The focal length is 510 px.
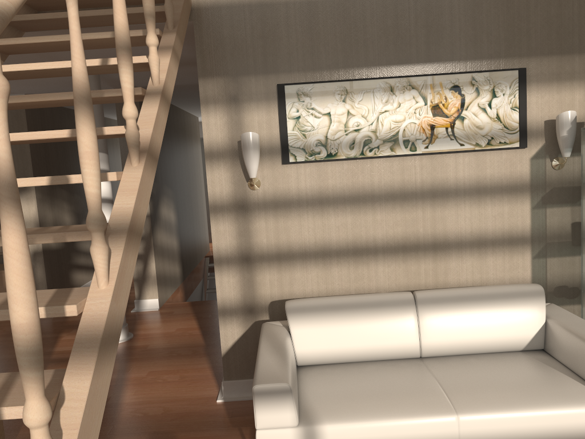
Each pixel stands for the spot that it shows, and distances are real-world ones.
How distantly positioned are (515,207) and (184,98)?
4.46 m

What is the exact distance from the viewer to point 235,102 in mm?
3127

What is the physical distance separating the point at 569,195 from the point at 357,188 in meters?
1.35

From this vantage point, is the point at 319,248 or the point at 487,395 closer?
the point at 487,395

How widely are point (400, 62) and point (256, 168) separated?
3.62 ft

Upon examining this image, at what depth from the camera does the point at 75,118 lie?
1.36 m

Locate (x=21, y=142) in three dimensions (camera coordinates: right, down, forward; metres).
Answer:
(-1.07, -0.30, 2.01)

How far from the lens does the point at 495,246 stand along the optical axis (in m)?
3.25

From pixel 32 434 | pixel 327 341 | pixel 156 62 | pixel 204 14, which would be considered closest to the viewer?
pixel 32 434

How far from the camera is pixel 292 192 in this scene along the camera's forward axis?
10.5 feet

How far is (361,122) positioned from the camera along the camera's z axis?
10.3 feet

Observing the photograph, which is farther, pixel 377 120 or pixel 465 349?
pixel 377 120

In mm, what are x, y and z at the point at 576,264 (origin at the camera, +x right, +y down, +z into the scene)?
(1833, 289, 3268)

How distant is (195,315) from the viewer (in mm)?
5269

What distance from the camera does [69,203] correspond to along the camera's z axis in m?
6.25

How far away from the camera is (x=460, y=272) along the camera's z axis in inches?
129

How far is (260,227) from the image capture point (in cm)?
322

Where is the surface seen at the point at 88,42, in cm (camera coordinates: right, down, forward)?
(-101, -88, 252)

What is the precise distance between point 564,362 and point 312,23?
2.36 metres

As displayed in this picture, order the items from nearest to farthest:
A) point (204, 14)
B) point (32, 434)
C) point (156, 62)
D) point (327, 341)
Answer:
point (32, 434) < point (156, 62) < point (327, 341) < point (204, 14)

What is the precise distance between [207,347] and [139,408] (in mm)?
1067

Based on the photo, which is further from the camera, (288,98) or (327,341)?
(288,98)

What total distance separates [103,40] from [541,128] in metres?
2.60
